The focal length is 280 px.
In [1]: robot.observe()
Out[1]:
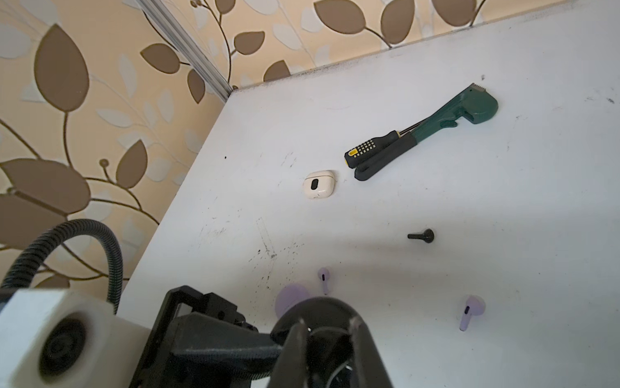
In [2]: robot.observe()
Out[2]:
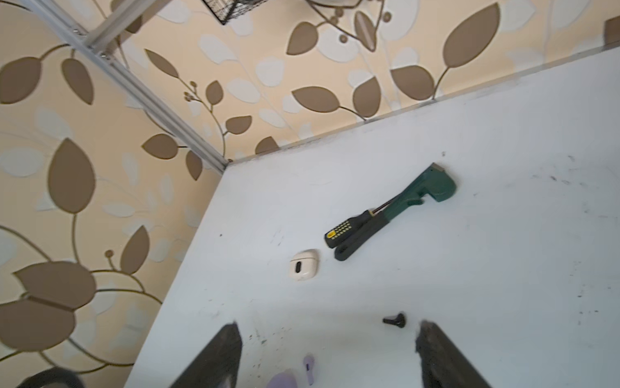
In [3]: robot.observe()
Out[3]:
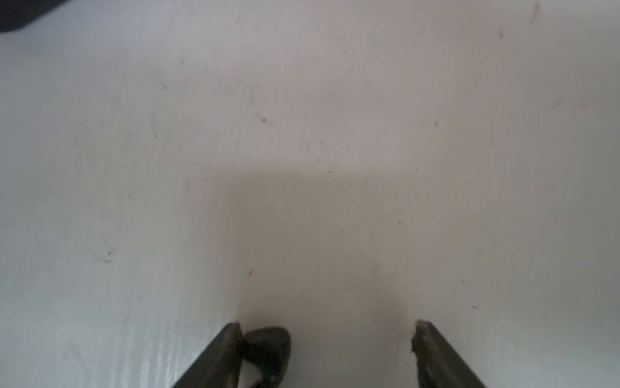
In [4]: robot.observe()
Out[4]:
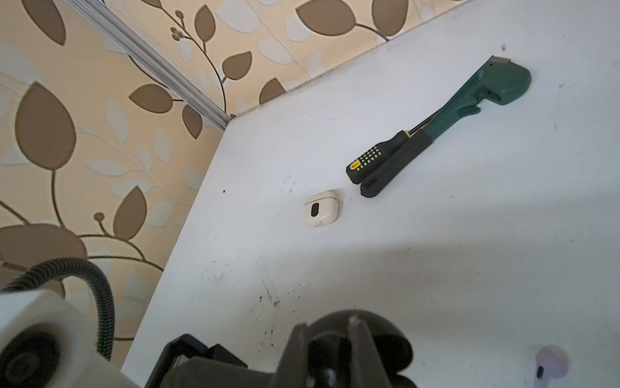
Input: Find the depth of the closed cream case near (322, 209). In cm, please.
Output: 36.8 centimetres
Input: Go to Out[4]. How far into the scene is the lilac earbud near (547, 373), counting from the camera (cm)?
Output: 18.4 centimetres
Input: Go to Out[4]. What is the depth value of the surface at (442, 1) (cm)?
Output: 45.0 centimetres
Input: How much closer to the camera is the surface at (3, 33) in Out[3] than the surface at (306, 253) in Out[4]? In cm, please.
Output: 27.9 centimetres
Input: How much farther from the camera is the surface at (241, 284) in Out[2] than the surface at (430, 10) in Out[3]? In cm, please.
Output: 47.7 centimetres
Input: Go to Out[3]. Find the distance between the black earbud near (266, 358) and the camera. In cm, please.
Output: 9.6 centimetres
